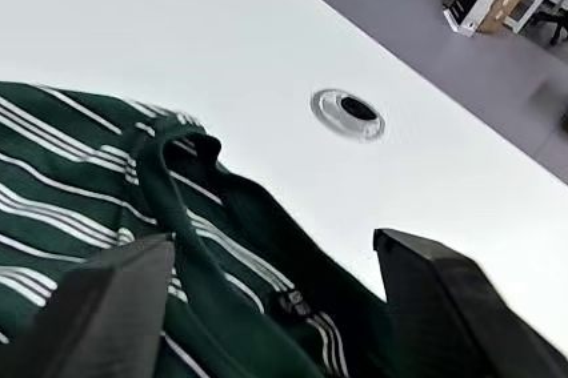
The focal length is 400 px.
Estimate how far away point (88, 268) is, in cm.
7.5
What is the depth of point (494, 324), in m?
0.062
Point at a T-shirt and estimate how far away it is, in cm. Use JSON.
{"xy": [2, 184], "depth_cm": 16.5}
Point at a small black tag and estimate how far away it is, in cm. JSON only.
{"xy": [288, 304], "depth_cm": 17.7}
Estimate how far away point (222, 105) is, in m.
0.256
